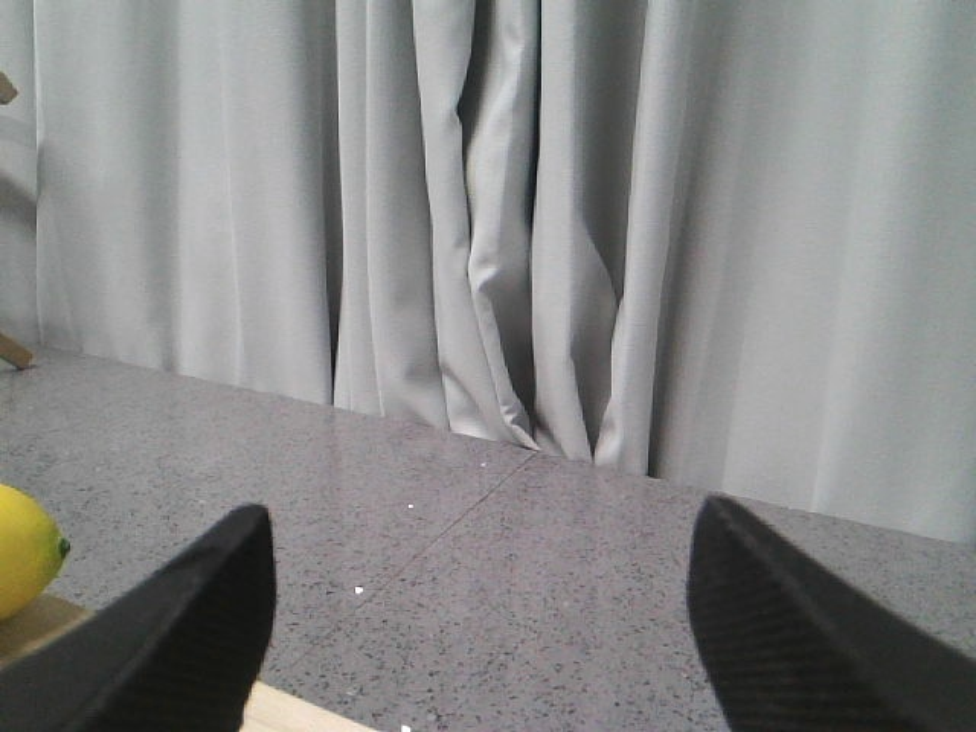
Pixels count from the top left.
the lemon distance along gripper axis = 154 mm
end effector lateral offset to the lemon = 178 mm left
